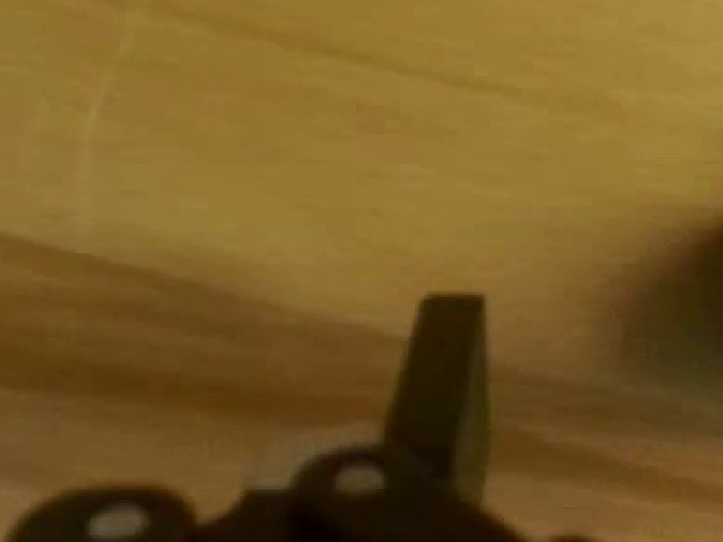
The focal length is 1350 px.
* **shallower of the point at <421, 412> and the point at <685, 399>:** the point at <421, 412>
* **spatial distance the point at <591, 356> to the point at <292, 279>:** 4.7 cm
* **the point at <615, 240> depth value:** 19.6 cm
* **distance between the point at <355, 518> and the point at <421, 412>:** 2.0 cm
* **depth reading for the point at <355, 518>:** 11.3 cm
